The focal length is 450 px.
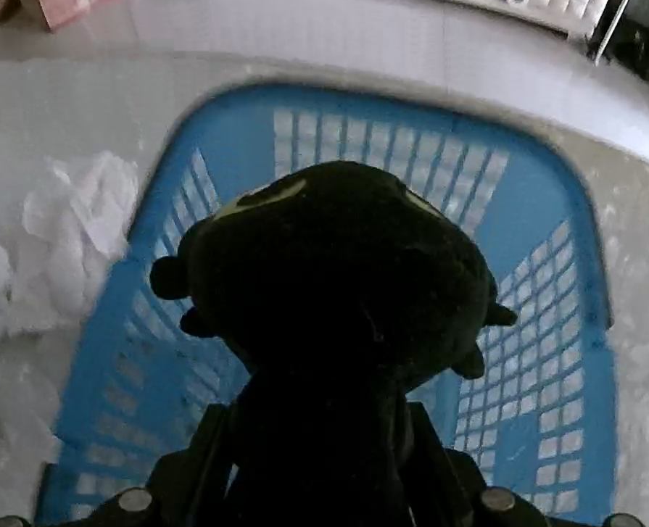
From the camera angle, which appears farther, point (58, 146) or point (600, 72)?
point (600, 72)

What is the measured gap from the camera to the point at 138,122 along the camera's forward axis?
328 mm

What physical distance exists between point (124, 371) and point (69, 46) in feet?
4.561

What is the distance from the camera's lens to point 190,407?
168mm

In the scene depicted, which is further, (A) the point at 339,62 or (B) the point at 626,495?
(A) the point at 339,62

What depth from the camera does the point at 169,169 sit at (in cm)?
14.3

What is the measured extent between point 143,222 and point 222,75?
0.276 meters

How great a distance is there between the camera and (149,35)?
3.573ft

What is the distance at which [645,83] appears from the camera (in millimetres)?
1186

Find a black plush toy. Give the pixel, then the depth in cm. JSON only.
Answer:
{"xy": [333, 388], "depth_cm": 9.4}

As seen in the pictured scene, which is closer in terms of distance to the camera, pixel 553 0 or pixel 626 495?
pixel 626 495

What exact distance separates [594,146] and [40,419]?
0.488m

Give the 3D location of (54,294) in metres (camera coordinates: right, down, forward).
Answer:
(-0.162, 0.016, 0.231)

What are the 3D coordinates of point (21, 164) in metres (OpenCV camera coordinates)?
(-0.256, -0.090, 0.306)

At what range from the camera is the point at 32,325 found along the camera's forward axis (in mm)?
237

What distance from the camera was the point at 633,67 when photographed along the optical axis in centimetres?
118.3

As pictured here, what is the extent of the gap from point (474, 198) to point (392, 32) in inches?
44.04

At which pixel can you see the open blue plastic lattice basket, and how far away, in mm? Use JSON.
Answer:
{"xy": [554, 314], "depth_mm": 162}

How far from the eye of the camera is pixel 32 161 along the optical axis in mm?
308
